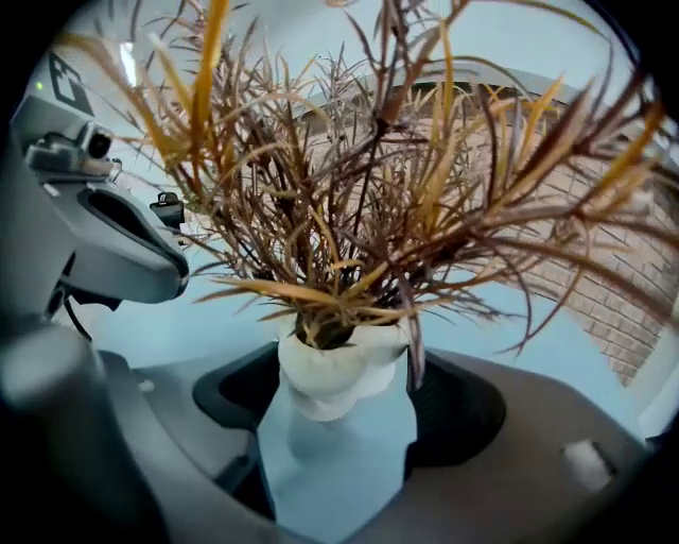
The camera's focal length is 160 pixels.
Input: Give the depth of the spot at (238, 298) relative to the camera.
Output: Roughly 21.7 cm from the viewpoint.
